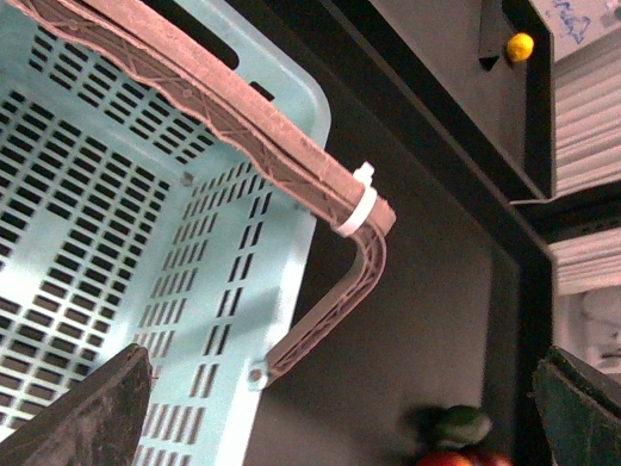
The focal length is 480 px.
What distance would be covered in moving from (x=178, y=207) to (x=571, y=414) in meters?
0.46

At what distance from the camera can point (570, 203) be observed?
38.37 inches

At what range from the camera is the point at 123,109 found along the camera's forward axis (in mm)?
452

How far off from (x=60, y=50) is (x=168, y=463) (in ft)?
1.13

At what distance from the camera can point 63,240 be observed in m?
0.42

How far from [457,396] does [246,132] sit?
69.2cm

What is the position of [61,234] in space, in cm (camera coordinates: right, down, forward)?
(-22.4, 0.1, 41.9)

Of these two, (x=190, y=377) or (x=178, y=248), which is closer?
(x=190, y=377)

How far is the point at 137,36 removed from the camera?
171 millimetres

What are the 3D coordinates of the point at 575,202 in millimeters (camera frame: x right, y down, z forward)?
(530, -61, 968)

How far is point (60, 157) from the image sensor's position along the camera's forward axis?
17.10 inches

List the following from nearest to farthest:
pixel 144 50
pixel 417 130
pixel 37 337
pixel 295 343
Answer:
pixel 144 50 → pixel 295 343 → pixel 37 337 → pixel 417 130

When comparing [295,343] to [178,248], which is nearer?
[295,343]

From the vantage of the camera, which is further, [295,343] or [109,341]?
[109,341]

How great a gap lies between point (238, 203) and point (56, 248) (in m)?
0.17

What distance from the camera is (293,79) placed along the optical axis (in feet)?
1.31

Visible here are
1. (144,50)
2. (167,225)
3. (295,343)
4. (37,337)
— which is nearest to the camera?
(144,50)

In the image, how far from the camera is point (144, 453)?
12.48 inches

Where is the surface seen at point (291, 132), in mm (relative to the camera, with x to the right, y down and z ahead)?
(-8, -41, 200)

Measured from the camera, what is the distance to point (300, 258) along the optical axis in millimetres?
338

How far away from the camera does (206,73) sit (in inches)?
7.24

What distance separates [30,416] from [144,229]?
0.20m

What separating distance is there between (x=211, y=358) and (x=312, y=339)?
9.7cm
